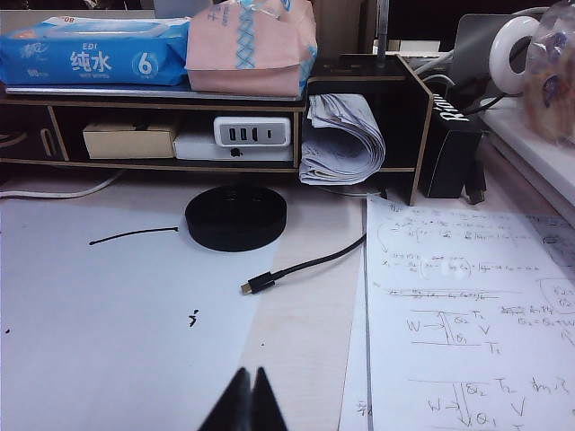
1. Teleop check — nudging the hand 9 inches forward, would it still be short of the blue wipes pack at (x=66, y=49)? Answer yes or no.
yes
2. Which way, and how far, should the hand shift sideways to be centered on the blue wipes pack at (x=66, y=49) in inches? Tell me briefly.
Something like 8.3 inches to the left.
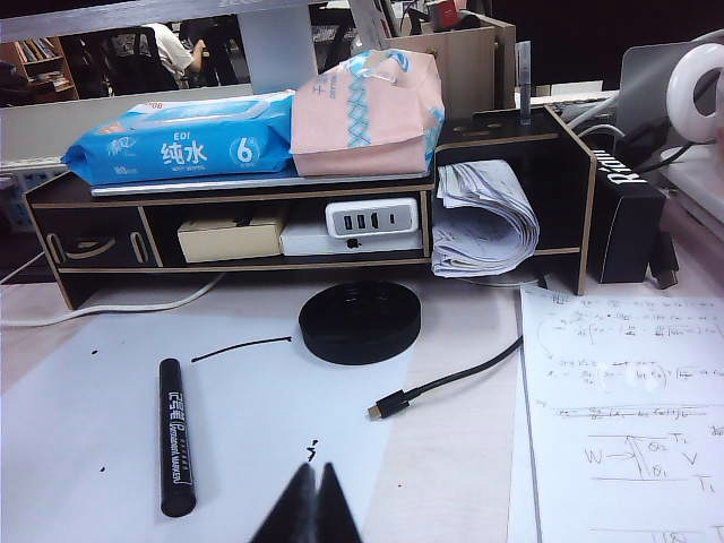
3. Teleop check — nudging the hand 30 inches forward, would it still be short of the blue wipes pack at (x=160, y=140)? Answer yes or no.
no
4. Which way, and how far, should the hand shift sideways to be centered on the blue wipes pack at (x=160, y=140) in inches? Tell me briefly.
Something like 6.7 inches to the left.
